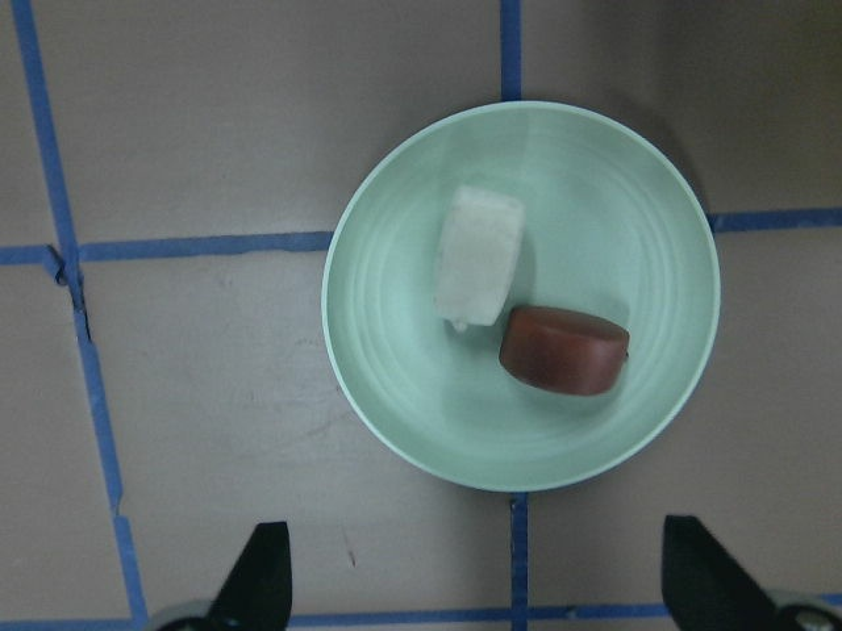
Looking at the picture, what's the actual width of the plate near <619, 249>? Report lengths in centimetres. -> 19.8 cm.
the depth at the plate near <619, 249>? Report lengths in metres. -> 0.319 m.
